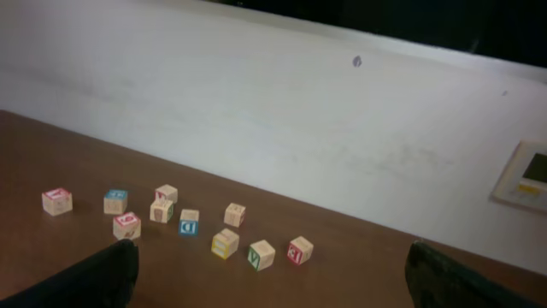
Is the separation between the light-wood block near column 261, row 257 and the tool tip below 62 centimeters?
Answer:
yep
